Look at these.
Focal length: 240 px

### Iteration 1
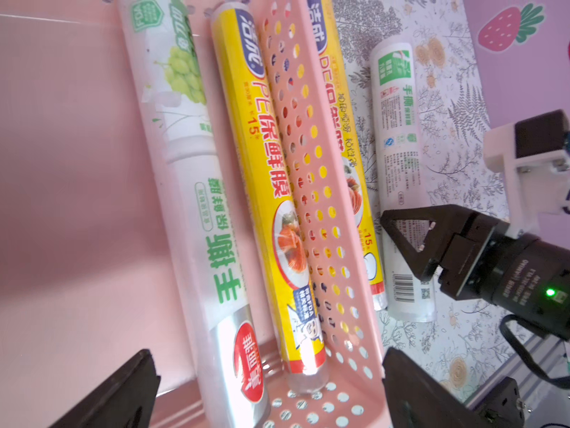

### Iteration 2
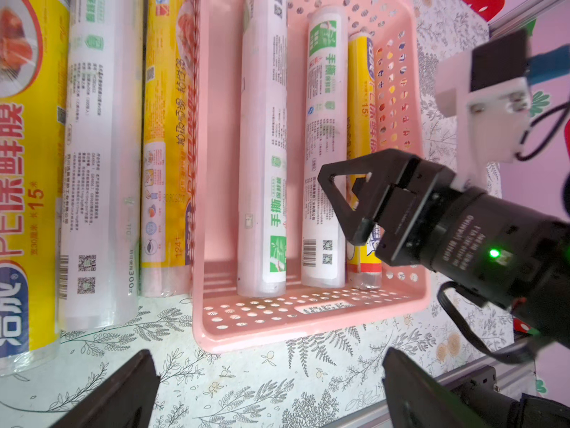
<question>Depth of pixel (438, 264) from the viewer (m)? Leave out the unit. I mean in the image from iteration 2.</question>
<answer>0.168</answer>
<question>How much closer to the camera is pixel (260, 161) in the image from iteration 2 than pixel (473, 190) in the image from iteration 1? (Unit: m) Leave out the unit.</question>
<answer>0.164</answer>
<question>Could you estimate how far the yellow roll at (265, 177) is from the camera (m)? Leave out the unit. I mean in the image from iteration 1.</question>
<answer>0.194</answer>
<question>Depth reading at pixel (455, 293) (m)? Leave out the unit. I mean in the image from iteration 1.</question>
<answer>0.197</answer>
